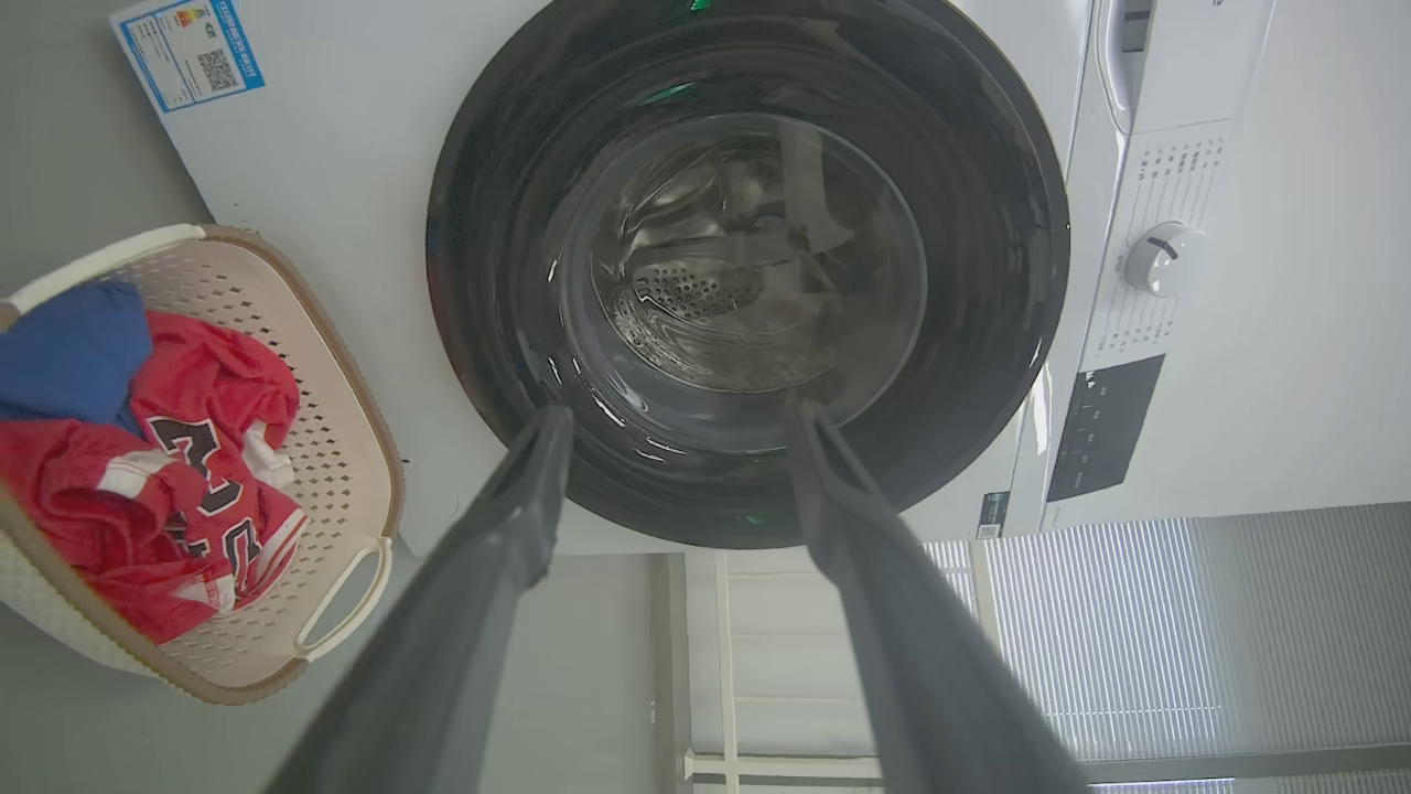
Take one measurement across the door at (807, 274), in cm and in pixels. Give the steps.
Physical size: about 49.3 cm
Edge pixels: (428, 274), (1067, 274)
Size in pixels = 1067 - 428 = 639 px
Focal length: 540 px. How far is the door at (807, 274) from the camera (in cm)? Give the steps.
Distance = focal length * physical size / size in pixels = 540 * 49.3 / 639 = 41.7 cm
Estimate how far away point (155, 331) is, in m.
0.39
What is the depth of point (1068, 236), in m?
0.38
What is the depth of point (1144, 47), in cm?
34.3
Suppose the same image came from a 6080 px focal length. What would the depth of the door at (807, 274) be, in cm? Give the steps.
Distance = focal length * physical size / size in pixels = 6080 * 49.3 / 639 = 469.1 cm
